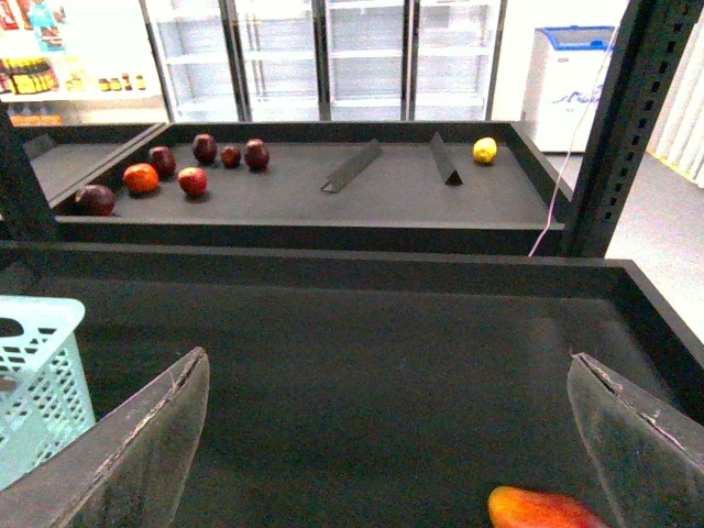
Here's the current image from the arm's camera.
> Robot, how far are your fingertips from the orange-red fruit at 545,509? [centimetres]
Around 43.6 cm.
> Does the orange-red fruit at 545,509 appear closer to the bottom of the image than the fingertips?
Yes.
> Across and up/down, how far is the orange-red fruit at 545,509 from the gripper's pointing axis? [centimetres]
Right: 18.3 cm, then down: 35.3 cm.
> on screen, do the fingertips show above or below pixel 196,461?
Above.
